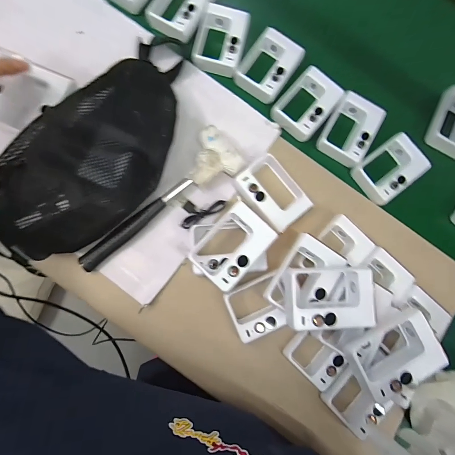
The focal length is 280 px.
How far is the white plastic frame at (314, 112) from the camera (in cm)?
41.3
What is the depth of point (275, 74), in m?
0.41
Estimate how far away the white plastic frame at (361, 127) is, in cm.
41.8
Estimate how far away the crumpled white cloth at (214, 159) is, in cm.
38.1
